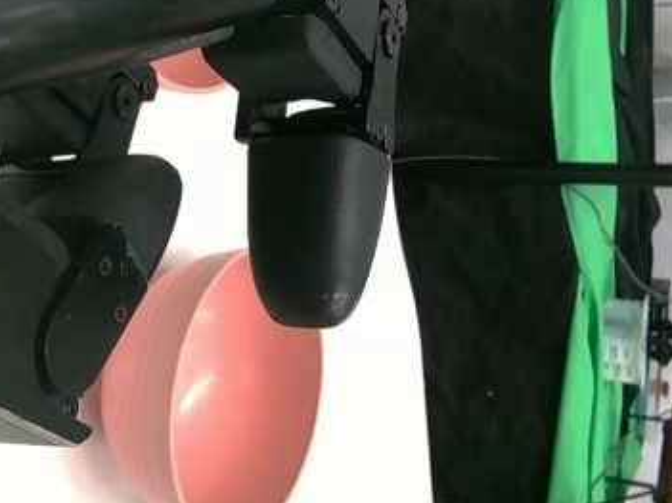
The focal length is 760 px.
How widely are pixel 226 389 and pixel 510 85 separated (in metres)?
0.578

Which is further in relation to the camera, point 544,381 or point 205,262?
point 544,381

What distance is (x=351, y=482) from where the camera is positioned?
0.554 metres

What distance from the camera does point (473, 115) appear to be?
33.31 inches

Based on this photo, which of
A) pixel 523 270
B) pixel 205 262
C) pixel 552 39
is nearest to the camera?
pixel 205 262

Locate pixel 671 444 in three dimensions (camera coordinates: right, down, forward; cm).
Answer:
(51.9, 29.9, 122.5)

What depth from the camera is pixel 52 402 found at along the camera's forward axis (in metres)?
0.101

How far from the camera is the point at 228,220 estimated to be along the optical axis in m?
0.389

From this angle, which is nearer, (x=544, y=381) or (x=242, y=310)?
(x=242, y=310)

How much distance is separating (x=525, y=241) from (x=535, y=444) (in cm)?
25.7

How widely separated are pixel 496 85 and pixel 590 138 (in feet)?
0.419

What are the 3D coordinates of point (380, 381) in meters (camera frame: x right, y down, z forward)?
(0.033, 0.100, 0.596)

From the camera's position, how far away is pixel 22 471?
0.269 m

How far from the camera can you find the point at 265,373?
0.359 metres

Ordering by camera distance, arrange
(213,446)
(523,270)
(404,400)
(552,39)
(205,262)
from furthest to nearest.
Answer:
1. (523,270)
2. (552,39)
3. (404,400)
4. (213,446)
5. (205,262)

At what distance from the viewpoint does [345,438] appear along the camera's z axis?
0.540 meters

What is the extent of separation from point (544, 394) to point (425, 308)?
0.555ft

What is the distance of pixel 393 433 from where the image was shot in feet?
2.058

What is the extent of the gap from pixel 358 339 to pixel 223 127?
0.756 ft

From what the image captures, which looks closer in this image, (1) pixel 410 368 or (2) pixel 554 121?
(1) pixel 410 368

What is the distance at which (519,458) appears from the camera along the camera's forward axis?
95.8 cm

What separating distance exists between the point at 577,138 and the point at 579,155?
19 mm

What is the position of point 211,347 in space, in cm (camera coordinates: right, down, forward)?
(-5.8, 4.4, 35.2)
